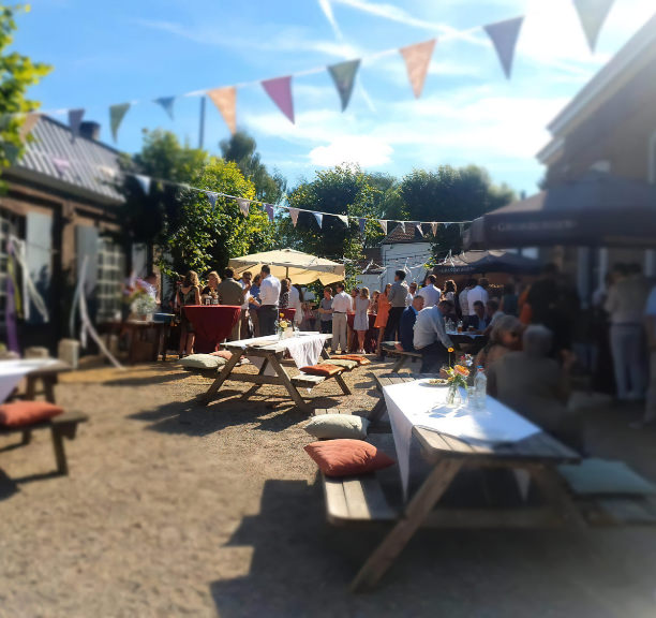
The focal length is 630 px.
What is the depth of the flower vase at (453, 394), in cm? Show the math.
Opposite edges: (455, 384), (455, 407)
Real size ~ 13.0 cm
Size in pixels = 407 - 384 = 23 px
Depth = focal length * real size / size in pixels = 630 * 13.0 / 23 = 356.1 cm
